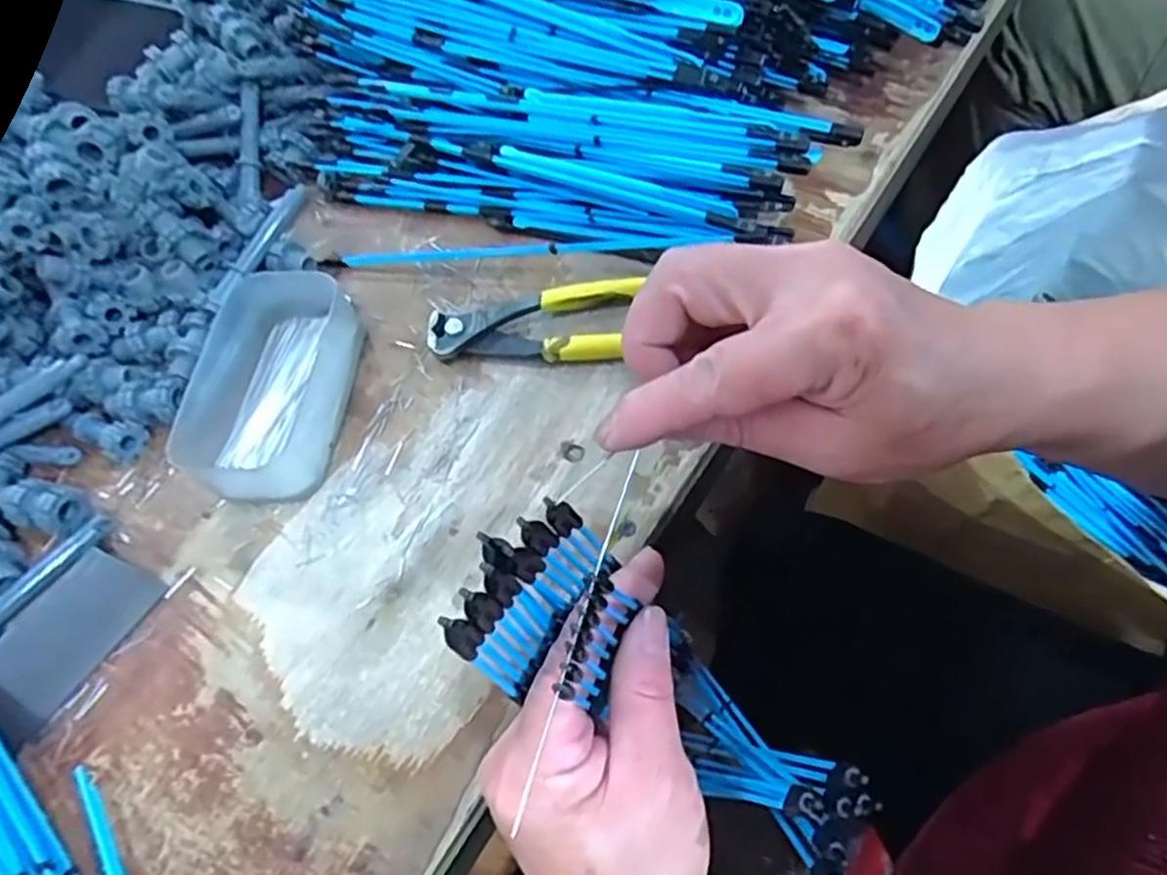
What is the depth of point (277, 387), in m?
0.374
